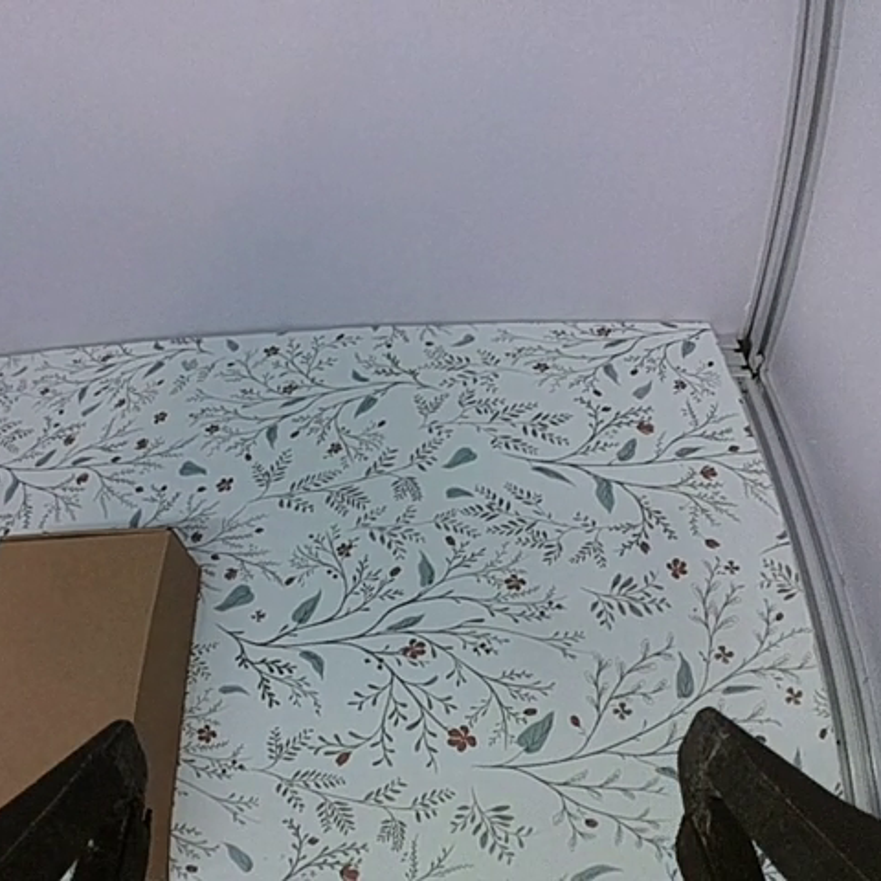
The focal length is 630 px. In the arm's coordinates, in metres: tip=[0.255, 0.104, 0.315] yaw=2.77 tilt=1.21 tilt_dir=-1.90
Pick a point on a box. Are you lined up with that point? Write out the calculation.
Box: pixel (81, 619)
Where the gripper would land if it went straight down: (476, 876)
Gap right in the image: about -0.270 m
Gap up in the image: about 0.162 m
Image right, in the arm's axes = (cos(yaw), sin(yaw)) = (cos(2.77), sin(2.77)) = (-0.932, 0.363)
Image up, in the arm's axes = (-sin(yaw), cos(yaw)) = (-0.363, -0.932)
Move = gap right * image right + gap up * image up = -0.270 * (-0.932, 0.363) + 0.162 * (-0.363, -0.932) = (0.193, -0.249) m
Target = tip + move = (0.255, 0.104) + (0.193, -0.249) = (0.448, -0.145) m
Distance to move = sqrt(0.193^2 + (-0.249)^2) = 0.315 m
Lined up (within 0.02 m)? 0.315 >= 0.02, so no
